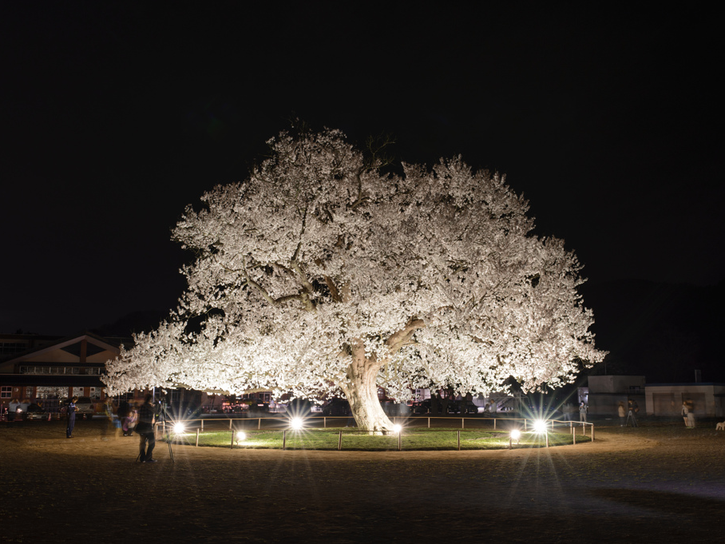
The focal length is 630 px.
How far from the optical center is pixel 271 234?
2394 cm

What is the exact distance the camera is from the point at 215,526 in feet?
29.5

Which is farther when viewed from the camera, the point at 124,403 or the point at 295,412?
the point at 295,412

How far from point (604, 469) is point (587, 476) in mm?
1526

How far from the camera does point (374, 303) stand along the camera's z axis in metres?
22.2

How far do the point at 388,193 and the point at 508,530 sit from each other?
17976 mm

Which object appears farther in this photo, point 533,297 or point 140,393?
point 140,393

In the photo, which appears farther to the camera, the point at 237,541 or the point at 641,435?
the point at 641,435

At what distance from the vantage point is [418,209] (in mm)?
24575

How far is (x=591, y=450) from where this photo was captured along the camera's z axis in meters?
20.0

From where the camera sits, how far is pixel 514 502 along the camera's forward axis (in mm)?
10907

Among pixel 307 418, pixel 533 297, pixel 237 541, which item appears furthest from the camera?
pixel 307 418

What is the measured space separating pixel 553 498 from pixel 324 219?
16.0 m

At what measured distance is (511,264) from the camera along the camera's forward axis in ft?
76.3

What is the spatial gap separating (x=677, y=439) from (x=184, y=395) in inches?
2124

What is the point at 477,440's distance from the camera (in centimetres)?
2424

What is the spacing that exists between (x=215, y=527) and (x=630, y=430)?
26.4m

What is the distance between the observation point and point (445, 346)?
22.8 meters

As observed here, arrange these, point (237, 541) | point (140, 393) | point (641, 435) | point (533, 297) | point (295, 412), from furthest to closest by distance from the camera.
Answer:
point (140, 393)
point (295, 412)
point (641, 435)
point (533, 297)
point (237, 541)

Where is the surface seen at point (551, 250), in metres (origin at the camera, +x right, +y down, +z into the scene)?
(7.34, -0.84, 24.54)

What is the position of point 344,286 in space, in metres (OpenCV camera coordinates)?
(-0.71, 0.57, 25.07)

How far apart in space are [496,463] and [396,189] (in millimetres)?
12575

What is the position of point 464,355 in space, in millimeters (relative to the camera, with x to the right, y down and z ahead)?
(3651, 3004, 22672)
